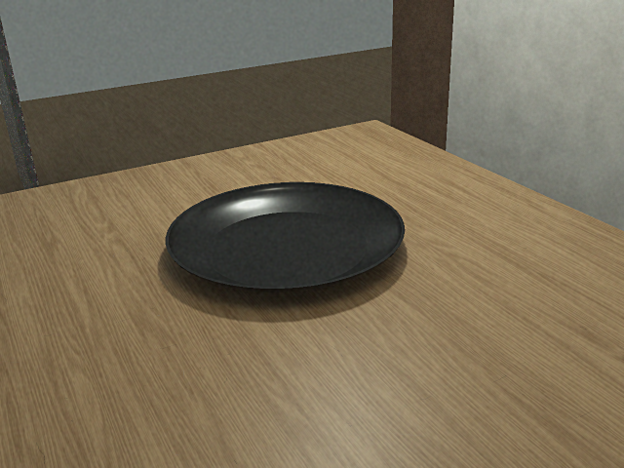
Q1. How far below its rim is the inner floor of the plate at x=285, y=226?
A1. 0.9 inches

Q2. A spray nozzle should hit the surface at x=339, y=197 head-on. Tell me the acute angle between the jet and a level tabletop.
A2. 56 degrees

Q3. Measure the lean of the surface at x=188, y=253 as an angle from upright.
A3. 64 degrees

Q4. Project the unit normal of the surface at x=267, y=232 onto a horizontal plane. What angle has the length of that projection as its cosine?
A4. 90 degrees

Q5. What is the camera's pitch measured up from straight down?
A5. 63 degrees

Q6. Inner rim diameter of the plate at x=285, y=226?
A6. 10.0 inches

